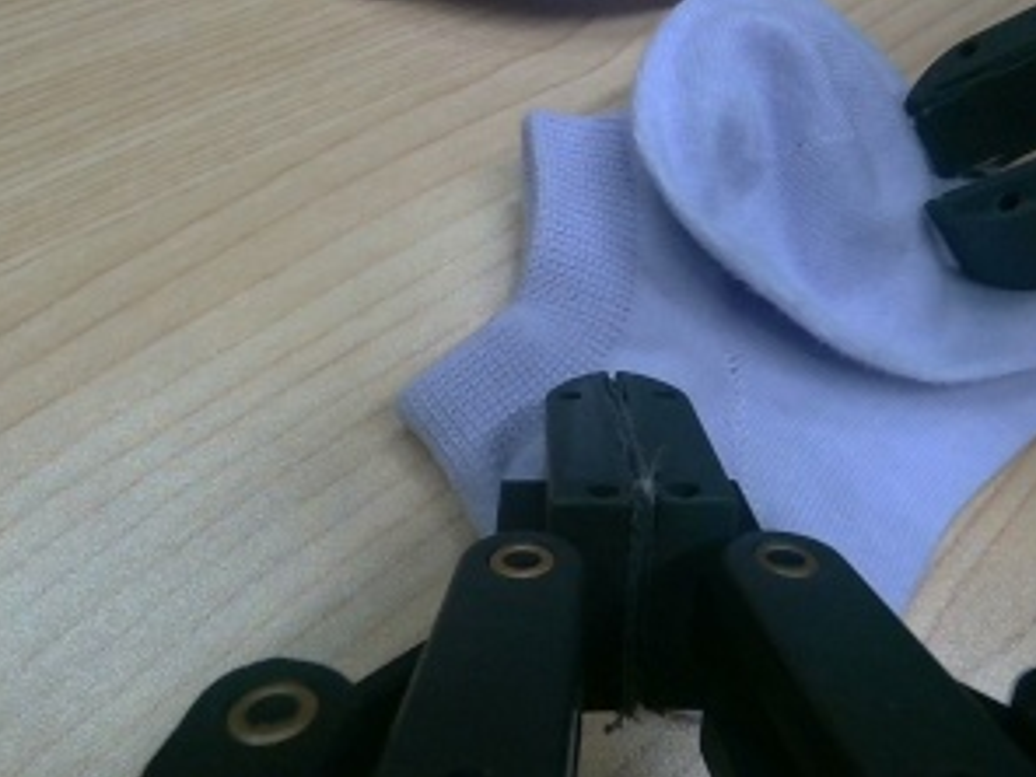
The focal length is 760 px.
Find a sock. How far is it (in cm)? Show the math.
Pixel: (736, 271)
Endpoints: (526, 139), (932, 545)
Size in pixels = √((932 - 526)² + (545 - 139)²) = 574 px
True size ≈ 8.3 cm
Depth = focal length × true size / size in pixels = 760 × 8.3 / 574 = 11.0 cm
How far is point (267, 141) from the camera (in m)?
0.135
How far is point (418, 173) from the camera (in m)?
0.136
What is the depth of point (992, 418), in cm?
12.1
